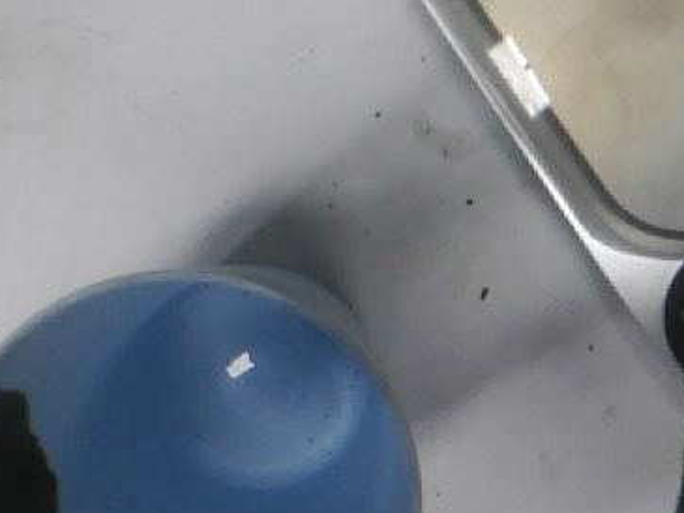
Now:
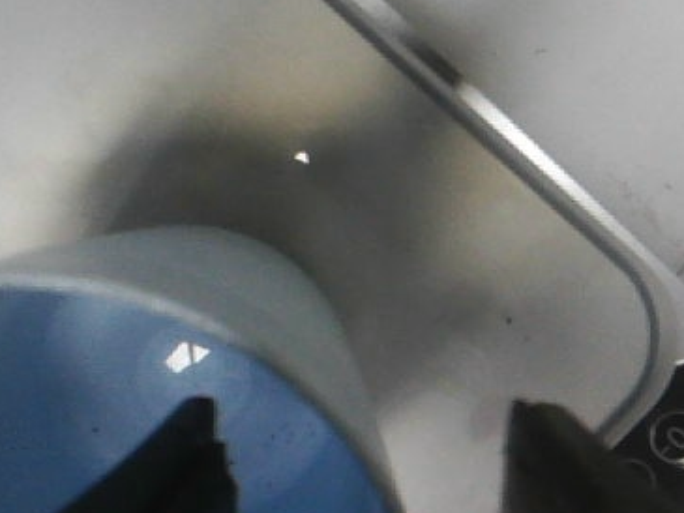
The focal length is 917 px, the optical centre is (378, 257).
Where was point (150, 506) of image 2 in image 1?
on the gripper
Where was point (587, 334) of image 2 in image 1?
out of view
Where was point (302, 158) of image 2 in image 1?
out of view
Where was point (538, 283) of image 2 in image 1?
out of view
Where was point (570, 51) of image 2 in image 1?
out of view
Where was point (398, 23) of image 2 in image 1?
out of view
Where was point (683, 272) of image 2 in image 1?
out of view
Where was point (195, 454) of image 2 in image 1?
on the gripper
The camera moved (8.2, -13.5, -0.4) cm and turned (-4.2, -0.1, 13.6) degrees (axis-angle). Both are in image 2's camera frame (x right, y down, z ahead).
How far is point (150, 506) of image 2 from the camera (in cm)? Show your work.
In image 1: it moves with the camera, so can't triangulate
Depth ≈ 9.3 cm
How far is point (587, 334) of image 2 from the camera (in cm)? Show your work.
In image 1: out of view, so can't triangulate
Depth ≈ 17.0 cm
